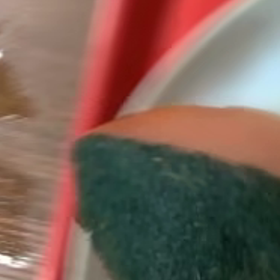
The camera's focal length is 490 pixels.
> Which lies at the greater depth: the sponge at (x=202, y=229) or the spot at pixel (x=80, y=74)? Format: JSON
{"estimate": "spot at pixel (x=80, y=74)"}
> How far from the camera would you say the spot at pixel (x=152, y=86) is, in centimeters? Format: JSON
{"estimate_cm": 12.2}
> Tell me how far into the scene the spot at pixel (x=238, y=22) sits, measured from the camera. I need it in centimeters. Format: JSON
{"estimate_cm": 11.4}
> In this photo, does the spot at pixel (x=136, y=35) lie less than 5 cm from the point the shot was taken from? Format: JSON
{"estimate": false}
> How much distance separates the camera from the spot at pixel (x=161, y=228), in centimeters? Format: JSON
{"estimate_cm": 7.1}
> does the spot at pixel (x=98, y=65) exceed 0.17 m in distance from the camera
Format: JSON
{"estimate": false}
